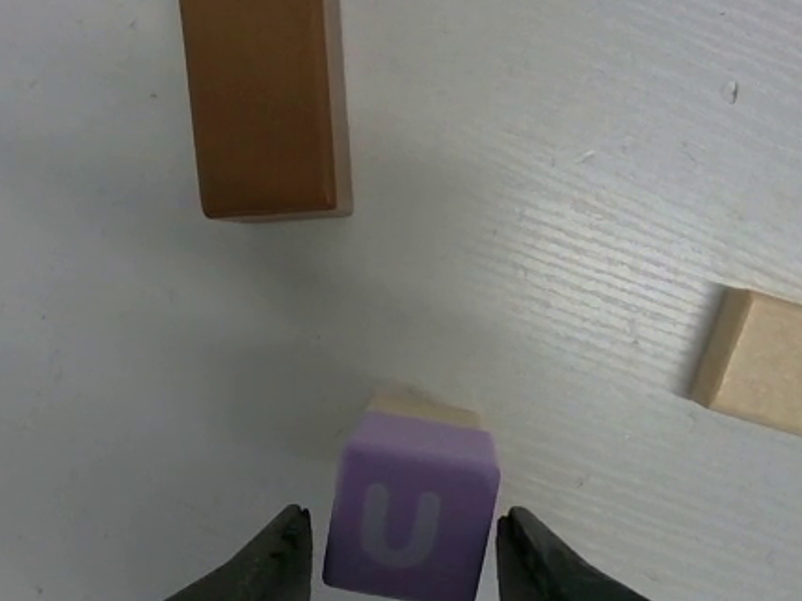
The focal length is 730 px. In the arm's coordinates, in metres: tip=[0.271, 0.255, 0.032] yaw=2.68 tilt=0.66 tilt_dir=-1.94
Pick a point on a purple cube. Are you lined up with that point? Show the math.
Purple cube: pixel (417, 477)
Where the gripper would land, going straight down: (403, 521)
Offset right in the picture ≈ 0.004 m
Offset up in the picture ≈ 0.012 m
Picture right, in the arm's axes = (cos(yaw), sin(yaw)) = (cos(2.68), sin(2.68)) = (-0.895, 0.445)
Picture up, in the arm's axes = (-sin(yaw), cos(yaw)) = (-0.445, -0.895)
Move = offset right × picture right + offset up × picture up = 0.004 × (-0.895, 0.445) + 0.012 × (-0.445, -0.895) = (-0.009, -0.009) m
Target = tip + move = (0.271, 0.255) + (-0.009, -0.009) = (0.262, 0.246) m
Length of the move = √((-0.009)² + (-0.009)²) = 0.013 m
Lined up (within 0.02 m)? 0.013 < 0.02, so yes
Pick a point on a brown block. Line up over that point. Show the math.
Brown block: pixel (261, 25)
Where the gripper would land, going straight down: (403, 521)
Offset right in the picture ≈ -0.028 m
Offset up in the picture ≈ 0.099 m
Picture right, in the arm's axes = (cos(yaw), sin(yaw)) = (cos(2.68), sin(2.68)) = (-0.895, 0.445)
Picture up, in the arm's axes = (-sin(yaw), cos(yaw)) = (-0.445, -0.895)
Move = offset right × picture right + offset up × picture up = -0.028 × (-0.895, 0.445) + 0.099 × (-0.445, -0.895) = (-0.019, -0.101) m
Target = tip + move = (0.271, 0.255) + (-0.019, -0.101) = (0.252, 0.154) m
Length of the move = √((-0.019)² + (-0.101)²) = 0.103 m
Lined up already (within 0.02 m)? 0.103 ≥ 0.02, so no
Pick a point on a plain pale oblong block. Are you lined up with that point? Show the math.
Plain pale oblong block: pixel (786, 365)
Where the gripper would land, going straight down: (403, 521)
Offset right in the picture ≈ 0.087 m
Offset up in the picture ≈ 0.028 m
Picture right, in the arm's axes = (cos(yaw), sin(yaw)) = (cos(2.68), sin(2.68)) = (-0.895, 0.445)
Picture up, in the arm's axes = (-sin(yaw), cos(yaw)) = (-0.445, -0.895)
Move = offset right × picture right + offset up × picture up = 0.087 × (-0.895, 0.445) + 0.028 × (-0.445, -0.895) = (-0.090, 0.014) m
Target = tip + move = (0.271, 0.255) + (-0.090, 0.014) = (0.181, 0.269) m
Length of the move = √((-0.090)² + 0.014²) = 0.091 m
Lined up (within 0.02 m)? 0.091 ≥ 0.02, so no
